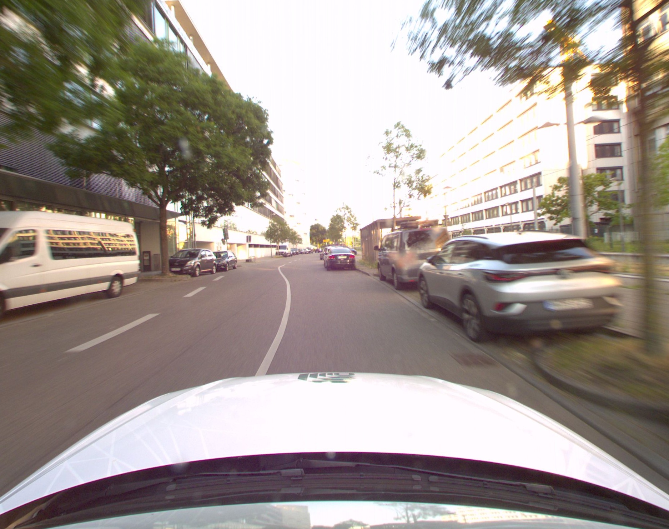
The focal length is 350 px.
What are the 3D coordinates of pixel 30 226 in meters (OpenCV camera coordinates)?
(-7.29, -0.91, 8.00)

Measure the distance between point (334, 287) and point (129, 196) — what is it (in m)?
15.6

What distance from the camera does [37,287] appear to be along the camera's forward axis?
26.4 ft

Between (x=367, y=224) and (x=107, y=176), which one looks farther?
(x=367, y=224)

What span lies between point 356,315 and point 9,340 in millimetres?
6396

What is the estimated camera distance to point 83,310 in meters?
9.08

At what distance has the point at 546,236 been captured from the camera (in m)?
4.97

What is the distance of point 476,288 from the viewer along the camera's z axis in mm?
5099

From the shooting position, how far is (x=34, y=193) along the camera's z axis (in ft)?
42.0

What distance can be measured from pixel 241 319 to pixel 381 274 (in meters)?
8.02

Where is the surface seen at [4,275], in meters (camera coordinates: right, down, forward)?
(-7.13, 0.22, 7.27)

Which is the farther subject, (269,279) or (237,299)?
(269,279)

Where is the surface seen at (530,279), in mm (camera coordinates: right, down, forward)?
(2559, 182, 4652)

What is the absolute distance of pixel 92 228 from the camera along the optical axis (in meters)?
10.2

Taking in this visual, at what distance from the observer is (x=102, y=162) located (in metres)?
11.5

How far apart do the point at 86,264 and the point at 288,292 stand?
236 inches

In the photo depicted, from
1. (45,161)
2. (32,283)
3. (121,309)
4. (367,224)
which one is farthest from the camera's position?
(367,224)

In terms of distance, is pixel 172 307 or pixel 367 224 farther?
pixel 367 224

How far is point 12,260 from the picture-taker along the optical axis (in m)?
7.23

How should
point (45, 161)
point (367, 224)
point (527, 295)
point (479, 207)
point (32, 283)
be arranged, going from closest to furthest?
1. point (527, 295)
2. point (32, 283)
3. point (45, 161)
4. point (367, 224)
5. point (479, 207)

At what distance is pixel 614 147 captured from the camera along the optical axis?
1841 inches

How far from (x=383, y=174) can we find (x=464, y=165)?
208ft

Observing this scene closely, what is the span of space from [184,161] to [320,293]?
25.5ft
